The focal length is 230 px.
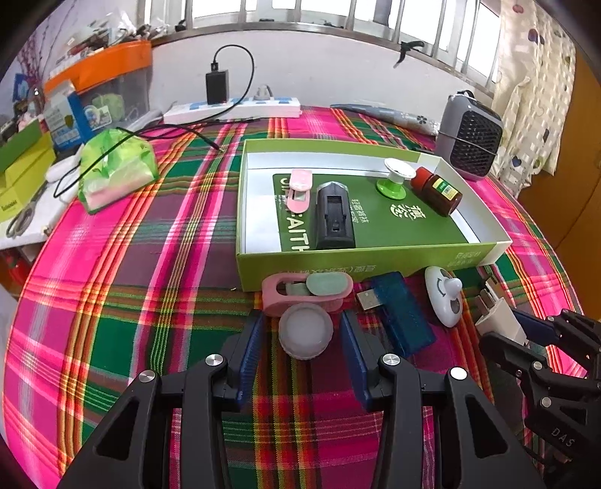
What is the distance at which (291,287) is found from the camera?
0.409 feet

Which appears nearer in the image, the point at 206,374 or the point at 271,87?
the point at 206,374

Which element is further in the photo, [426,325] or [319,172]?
[319,172]

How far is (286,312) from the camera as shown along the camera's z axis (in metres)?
0.115

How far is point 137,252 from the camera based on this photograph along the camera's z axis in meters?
0.151

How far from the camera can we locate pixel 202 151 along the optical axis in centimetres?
25.8

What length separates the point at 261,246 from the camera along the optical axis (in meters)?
0.162

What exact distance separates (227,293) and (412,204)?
0.196 m

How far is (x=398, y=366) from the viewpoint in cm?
7.2

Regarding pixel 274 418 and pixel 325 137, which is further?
pixel 325 137

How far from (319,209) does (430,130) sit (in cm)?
42.7

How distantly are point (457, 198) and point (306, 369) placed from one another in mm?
213

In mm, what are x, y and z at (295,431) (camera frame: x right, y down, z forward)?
(-2, 88, 91)

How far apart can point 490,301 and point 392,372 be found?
11.7 cm

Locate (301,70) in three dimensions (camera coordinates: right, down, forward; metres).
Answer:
(0.004, -0.487, 0.468)

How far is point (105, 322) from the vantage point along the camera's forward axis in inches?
4.38

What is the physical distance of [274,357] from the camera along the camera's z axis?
117 mm

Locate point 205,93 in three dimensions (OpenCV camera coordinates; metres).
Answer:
(-0.256, -0.440, 0.476)

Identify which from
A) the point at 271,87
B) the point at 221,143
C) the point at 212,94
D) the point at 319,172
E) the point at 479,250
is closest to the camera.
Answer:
the point at 479,250

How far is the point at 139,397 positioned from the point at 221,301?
3.33 inches

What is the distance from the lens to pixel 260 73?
0.463 meters

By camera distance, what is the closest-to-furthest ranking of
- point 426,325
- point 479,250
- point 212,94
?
1. point 426,325
2. point 479,250
3. point 212,94

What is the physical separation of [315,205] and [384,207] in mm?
68
